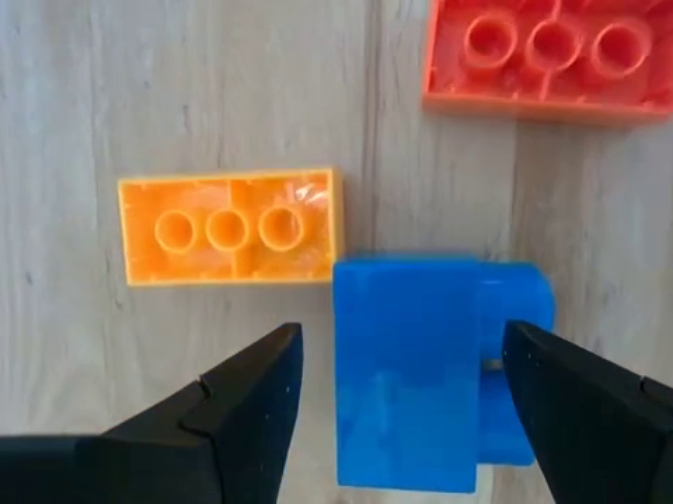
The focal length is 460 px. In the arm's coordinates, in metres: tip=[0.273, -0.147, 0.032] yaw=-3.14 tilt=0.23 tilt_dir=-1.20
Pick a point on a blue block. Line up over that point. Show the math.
Blue block: at (418, 371)
Where the gripper would land: (400, 325)
Gap right in the picture ≈ 0.005 m
Gap up in the picture ≈ -0.013 m
Picture right, in the arm's axes = (cos(yaw), sin(yaw)) = (cos(-3.14), sin(-3.14)) = (-1.000, -0.002)
Picture up, in the arm's axes = (-sin(yaw), cos(yaw)) = (0.002, -1.000)
Move = gap right · picture right + gap up · picture up = 0.005 · (-1.000, -0.002) + (-0.013) · (0.002, -1.000) = (-0.005, 0.013) m
New position = tip + move = (0.273, -0.147) + (-0.005, 0.013) = (0.268, -0.134) m
Length of the move = √((-0.005)² + 0.013²) = 0.014 m
Lined up before the move (within 0.02 m)? 0.014 < 0.02, so yes
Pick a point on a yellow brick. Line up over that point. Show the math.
Yellow brick: at (227, 228)
Where the gripper would land: (400, 325)
Gap right in the picture ≈ -0.051 m
Gap up in the picture ≈ 0.024 m
Picture right, in the arm's axes = (cos(yaw), sin(yaw)) = (cos(-3.14), sin(-3.14)) = (-1.000, -0.002)
Picture up, in the arm's axes = (-sin(yaw), cos(yaw)) = (0.002, -1.000)
Move = gap right · picture right + gap up · picture up = -0.051 · (-1.000, -0.002) + 0.024 · (0.002, -1.000) = (0.051, -0.024) m
New position = tip + move = (0.273, -0.147) + (0.051, -0.024) = (0.324, -0.171) m
Length of the move = √(0.051² + (-0.024)²) = 0.056 m
Lined up before the move (within 0.02 m)? 0.056 ≥ 0.02, so no
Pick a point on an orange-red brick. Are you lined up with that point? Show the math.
Orange-red brick: at (554, 52)
Where the gripper would land: (400, 325)
Gap right in the picture ≈ 0.038 m
Gap up in the picture ≈ 0.069 m
Picture right, in the arm's axes = (cos(yaw), sin(yaw)) = (cos(-3.14), sin(-3.14)) = (-1.000, -0.002)
Picture up, in the arm's axes = (-sin(yaw), cos(yaw)) = (0.002, -1.000)
Move = gap right · picture right + gap up · picture up = 0.038 · (-1.000, -0.002) + 0.069 · (0.002, -1.000) = (-0.038, -0.069) m
New position = tip + move = (0.273, -0.147) + (-0.038, -0.069) = (0.235, -0.216) m
Length of the move = √((-0.038)² + (-0.069)²) = 0.079 m
Lined up (within 0.02 m)? 0.079 ≥ 0.02, so no
